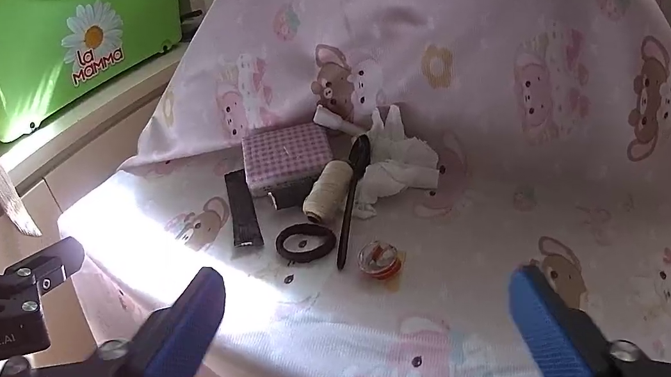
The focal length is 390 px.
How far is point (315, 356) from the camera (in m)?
0.20
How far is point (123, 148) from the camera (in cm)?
52.0
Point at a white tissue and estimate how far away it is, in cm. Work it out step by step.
Location: (403, 164)
Edges: (372, 160), (439, 173)
Span in pixels = √((439 − 372)² + (173 − 160)²) = 68 px
Actual span ≈ 5.6 cm
Distance = focal length × actual span / span in pixels = 390 × 5.6 / 68 = 32.1 cm
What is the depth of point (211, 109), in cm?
34.4
